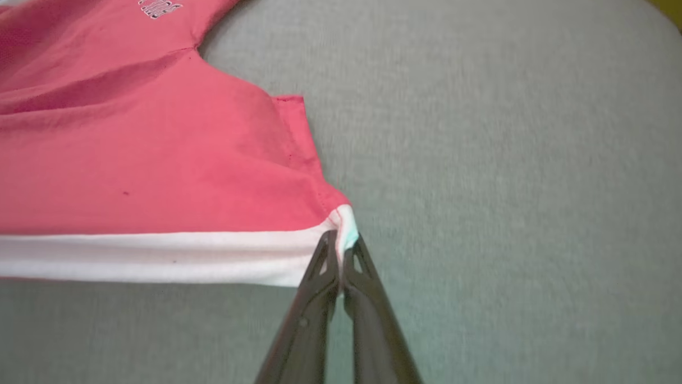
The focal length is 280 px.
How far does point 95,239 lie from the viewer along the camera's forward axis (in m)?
0.168

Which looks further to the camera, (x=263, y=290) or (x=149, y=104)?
(x=149, y=104)

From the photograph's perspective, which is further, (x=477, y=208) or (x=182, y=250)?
(x=477, y=208)

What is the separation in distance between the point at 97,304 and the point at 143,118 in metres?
0.136

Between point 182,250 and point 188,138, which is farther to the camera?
point 188,138

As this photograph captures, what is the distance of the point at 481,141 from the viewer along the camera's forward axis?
0.213 m

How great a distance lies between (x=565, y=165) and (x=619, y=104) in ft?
0.303

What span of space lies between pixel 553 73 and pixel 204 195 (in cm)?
29.8

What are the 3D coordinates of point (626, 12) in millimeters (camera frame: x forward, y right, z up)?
(294, 304, 193)

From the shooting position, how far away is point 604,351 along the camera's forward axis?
0.166m

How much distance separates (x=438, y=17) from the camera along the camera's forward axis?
265 millimetres

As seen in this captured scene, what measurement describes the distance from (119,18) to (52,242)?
19.6cm

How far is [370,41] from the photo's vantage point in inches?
9.78

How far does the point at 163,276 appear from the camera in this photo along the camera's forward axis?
17.1cm

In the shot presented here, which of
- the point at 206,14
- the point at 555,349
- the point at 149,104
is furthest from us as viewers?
the point at 206,14

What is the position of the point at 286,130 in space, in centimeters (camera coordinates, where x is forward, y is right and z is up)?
(20.3, -3.9, 4.4)

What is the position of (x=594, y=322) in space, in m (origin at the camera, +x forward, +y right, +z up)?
(0.172, 0.168, -0.086)

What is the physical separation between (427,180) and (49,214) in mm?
259

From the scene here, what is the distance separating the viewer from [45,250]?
0.169m

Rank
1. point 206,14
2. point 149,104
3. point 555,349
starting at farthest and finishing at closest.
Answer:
point 206,14 > point 149,104 > point 555,349

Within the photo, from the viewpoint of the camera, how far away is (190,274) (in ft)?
0.557

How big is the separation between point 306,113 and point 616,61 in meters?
0.292

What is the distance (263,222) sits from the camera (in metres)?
0.168
